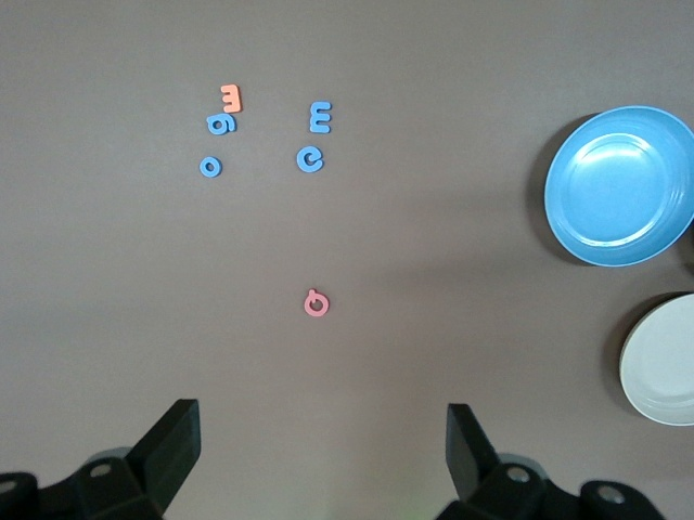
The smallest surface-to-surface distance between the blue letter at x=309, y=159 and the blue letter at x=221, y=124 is 8 centimetres.
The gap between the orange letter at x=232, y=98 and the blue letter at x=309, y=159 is 9 centimetres.
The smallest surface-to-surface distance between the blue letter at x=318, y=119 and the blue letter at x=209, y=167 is 12 centimetres.
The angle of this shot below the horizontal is 78 deg.
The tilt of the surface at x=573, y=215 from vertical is 87 deg.
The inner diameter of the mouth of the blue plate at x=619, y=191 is 19 centimetres.
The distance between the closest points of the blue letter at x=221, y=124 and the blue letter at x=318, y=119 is 9 centimetres.
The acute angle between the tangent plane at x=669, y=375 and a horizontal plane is 1 deg.
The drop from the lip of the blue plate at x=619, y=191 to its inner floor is 2 centimetres.
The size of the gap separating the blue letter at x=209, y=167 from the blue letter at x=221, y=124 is 3 centimetres.
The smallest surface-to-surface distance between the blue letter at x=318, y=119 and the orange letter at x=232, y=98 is 8 centimetres.
